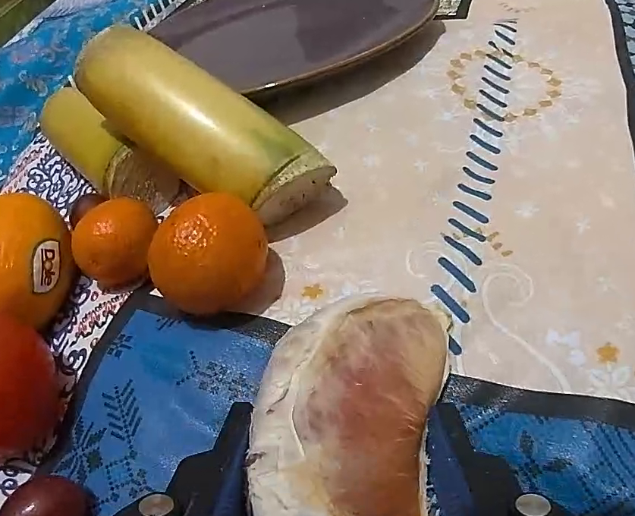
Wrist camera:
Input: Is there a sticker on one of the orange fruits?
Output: Yes, one of the orange fruits has a sticker on it.
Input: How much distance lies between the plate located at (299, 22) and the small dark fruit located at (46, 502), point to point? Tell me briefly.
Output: Roughly 11.1 inches in a straight line.
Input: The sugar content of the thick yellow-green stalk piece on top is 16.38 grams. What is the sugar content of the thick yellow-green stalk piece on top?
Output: 16.38 grams
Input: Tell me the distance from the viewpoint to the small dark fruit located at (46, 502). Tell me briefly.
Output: Somewhere near 3.9 inches.
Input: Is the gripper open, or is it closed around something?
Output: The gripper is closed around a pale, peeled piece of fruit.
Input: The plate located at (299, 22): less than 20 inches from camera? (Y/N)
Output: Y.
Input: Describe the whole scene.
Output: A gripper holds a peeled piece of fruit above a table covered with a patterned cloth in cream and blue. To the left are orange fruits, a red fruit, small dark fruits and two yellow-green cut stalk pieces. A dark plate sits at the back.
